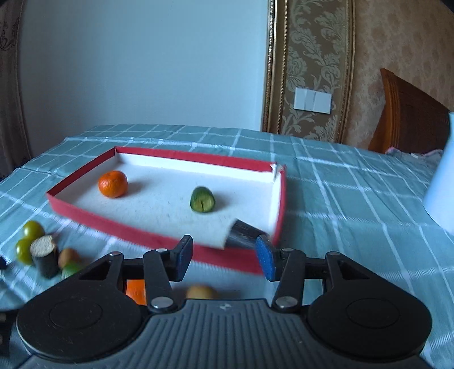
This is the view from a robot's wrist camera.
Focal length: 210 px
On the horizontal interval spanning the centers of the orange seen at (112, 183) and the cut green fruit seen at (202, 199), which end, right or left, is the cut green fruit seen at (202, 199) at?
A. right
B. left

A

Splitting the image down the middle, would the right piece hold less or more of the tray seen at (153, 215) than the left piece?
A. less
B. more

A

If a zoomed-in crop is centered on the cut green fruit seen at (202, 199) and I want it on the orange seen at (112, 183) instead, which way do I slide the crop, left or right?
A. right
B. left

B

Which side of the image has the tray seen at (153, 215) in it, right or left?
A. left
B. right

A

